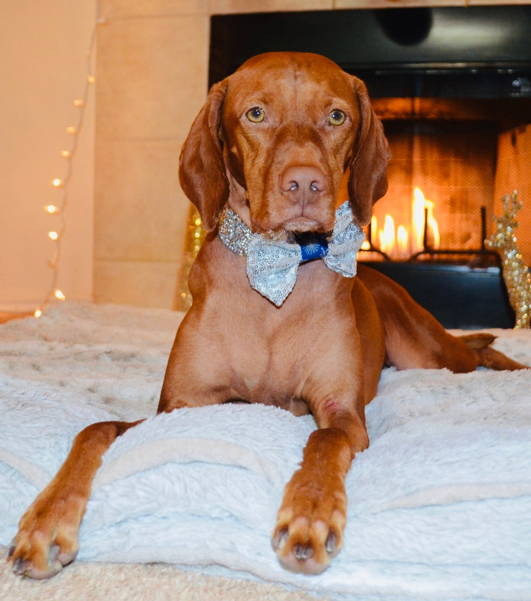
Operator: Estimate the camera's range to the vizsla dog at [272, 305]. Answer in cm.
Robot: 96.9
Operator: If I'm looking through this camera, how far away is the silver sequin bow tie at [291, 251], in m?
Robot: 0.956
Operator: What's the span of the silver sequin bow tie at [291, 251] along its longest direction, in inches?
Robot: 4.8
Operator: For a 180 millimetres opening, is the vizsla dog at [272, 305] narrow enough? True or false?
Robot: false
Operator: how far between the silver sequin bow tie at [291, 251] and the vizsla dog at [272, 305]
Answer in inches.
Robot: 2.1
